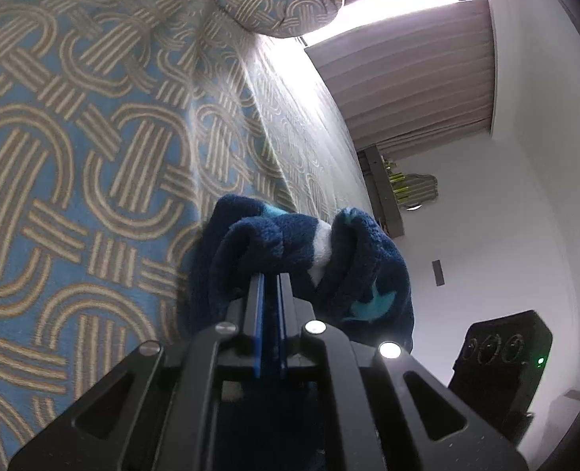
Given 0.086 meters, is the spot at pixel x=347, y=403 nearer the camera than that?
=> yes
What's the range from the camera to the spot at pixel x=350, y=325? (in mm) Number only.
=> 145
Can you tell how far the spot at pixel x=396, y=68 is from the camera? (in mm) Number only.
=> 1593
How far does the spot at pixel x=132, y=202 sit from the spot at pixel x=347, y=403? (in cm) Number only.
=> 12.5
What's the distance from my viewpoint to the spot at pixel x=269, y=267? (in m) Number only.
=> 0.127
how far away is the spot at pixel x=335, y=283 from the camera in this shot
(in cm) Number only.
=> 14.2
